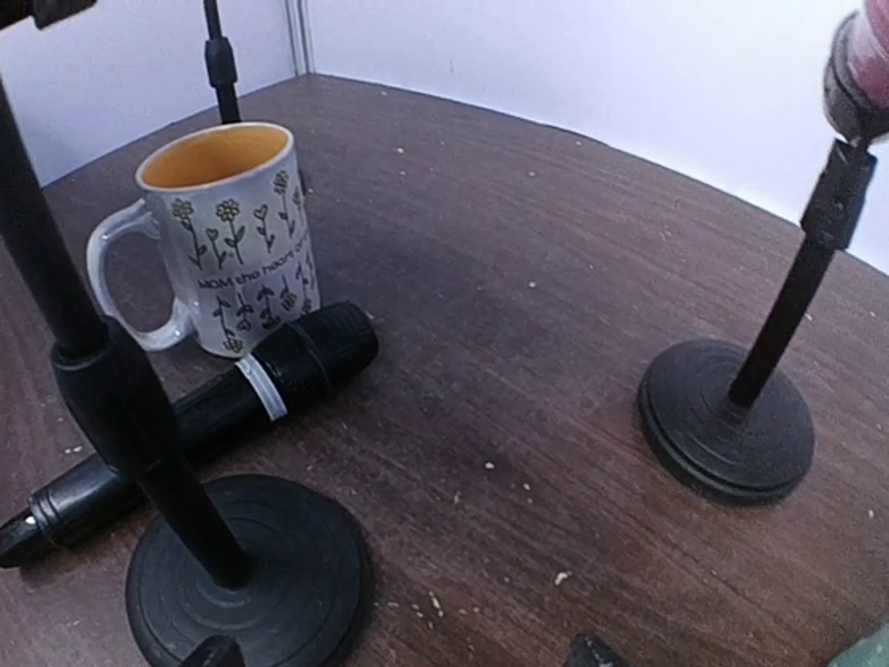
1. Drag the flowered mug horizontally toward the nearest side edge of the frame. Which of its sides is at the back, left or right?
Right.
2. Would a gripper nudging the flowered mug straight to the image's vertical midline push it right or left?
Right.
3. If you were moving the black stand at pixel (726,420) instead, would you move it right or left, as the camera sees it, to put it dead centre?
Left.
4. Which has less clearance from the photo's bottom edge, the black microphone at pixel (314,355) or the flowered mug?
The black microphone.
